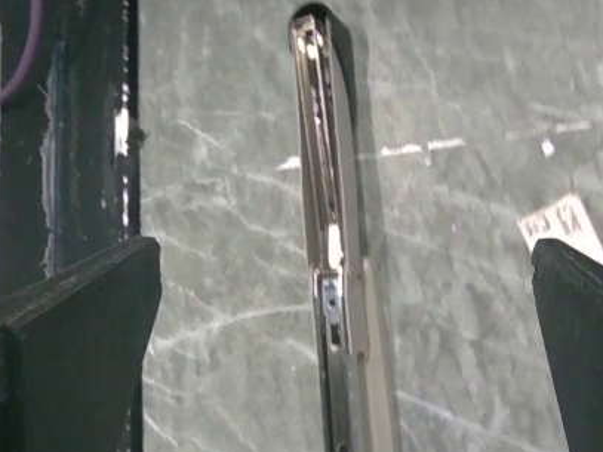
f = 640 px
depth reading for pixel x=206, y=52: 15.9 in.
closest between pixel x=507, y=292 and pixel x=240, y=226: Pixel x=507, y=292.
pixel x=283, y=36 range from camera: 14.9 in.
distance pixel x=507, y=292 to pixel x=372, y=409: 3.6 in.
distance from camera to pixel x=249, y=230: 15.1 in.
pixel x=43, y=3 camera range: 18.6 in.
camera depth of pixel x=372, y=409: 13.1 in.
